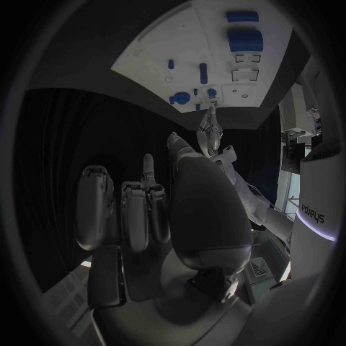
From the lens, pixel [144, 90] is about 0.295 meters away.
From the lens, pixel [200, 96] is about 0.314 meters away.
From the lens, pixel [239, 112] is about 0.374 meters away.
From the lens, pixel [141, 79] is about 0.229 meters away.
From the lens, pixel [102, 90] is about 0.247 meters away.
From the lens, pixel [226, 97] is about 0.282 meters away.
